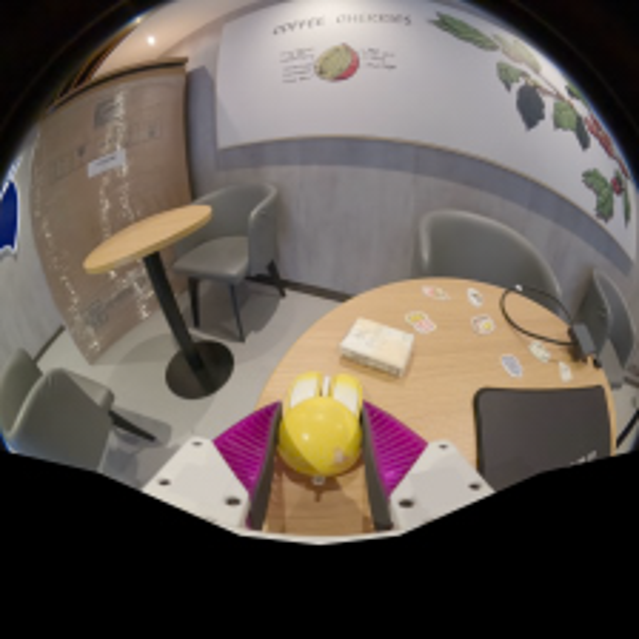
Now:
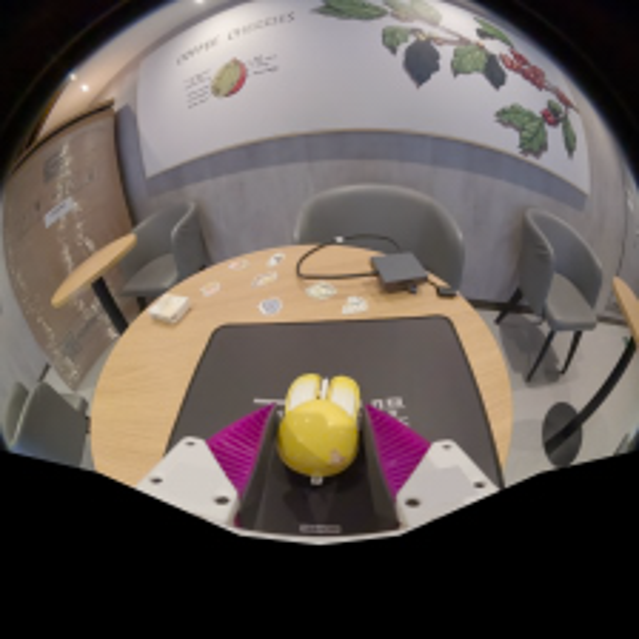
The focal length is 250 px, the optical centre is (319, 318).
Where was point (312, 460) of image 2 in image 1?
moved
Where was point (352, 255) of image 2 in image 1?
[538, 311]
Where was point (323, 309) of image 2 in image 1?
[551, 375]
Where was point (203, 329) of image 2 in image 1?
[453, 389]
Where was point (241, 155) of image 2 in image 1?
[339, 148]
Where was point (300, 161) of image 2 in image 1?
[406, 171]
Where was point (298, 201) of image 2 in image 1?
[394, 212]
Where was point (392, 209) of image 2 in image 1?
[497, 246]
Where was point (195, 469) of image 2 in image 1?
on the gripper
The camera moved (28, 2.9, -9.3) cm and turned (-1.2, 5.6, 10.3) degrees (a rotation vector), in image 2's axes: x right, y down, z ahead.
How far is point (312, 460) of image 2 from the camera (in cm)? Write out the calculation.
Match in image 1: it moved, so can't triangulate
Estimated depth ≈ 13.0 cm
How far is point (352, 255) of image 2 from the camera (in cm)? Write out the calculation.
Match in image 1: (538, 311)
Lens distortion: too large to triangulate
Estimated depth ≈ 43.8 cm
